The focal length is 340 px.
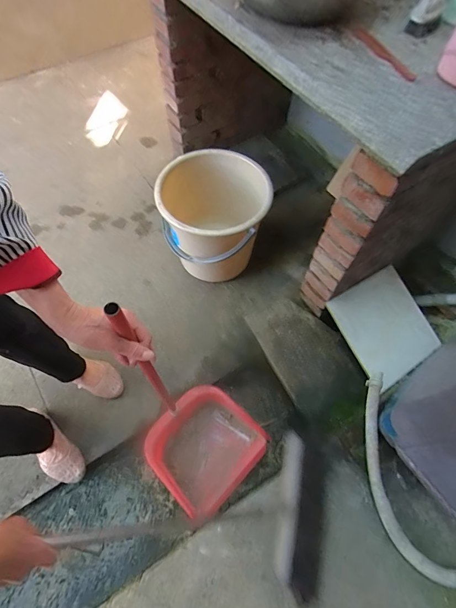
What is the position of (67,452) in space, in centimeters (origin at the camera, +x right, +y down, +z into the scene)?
(-44.1, 40.8, 93.8)

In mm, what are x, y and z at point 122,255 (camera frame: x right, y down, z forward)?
(-404, -186, 1303)

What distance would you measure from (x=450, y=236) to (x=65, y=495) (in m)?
1.489

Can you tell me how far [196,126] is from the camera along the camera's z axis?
1393mm

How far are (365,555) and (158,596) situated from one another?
45.8cm

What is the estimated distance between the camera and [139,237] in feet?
4.398

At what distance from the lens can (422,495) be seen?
81.1 cm

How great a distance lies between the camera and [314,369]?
107.6cm

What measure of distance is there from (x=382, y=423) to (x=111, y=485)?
0.753 meters

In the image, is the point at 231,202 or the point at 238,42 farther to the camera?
the point at 231,202

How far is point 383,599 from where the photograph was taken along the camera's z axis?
72.2 cm

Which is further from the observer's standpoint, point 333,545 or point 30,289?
point 333,545

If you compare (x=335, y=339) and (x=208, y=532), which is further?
(x=335, y=339)

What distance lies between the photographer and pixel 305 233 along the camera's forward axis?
1349 millimetres

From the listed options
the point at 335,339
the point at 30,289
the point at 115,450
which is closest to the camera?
the point at 30,289

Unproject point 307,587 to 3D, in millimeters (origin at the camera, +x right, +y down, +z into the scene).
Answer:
(166, 592, 713)

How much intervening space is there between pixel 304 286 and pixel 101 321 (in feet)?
2.663

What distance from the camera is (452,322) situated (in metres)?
1.188

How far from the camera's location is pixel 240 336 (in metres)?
1.151

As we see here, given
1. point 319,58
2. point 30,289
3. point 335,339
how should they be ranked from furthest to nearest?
point 335,339
point 319,58
point 30,289

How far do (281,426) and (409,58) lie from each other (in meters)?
1.036

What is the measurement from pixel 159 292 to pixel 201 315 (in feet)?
0.569

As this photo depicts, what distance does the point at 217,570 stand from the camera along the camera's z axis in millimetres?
754
